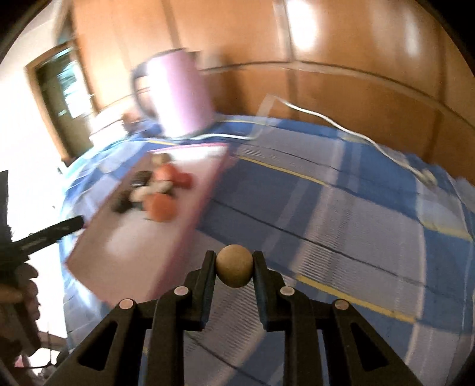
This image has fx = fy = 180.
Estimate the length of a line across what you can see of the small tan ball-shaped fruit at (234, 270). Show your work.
True size ≈ 2.8 cm
Edge pixels: (234, 244), (234, 288)
Size in pixels = 288 - 244 = 44 px
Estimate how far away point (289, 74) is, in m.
0.349
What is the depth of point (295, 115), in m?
0.419
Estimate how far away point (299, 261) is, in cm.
17.9
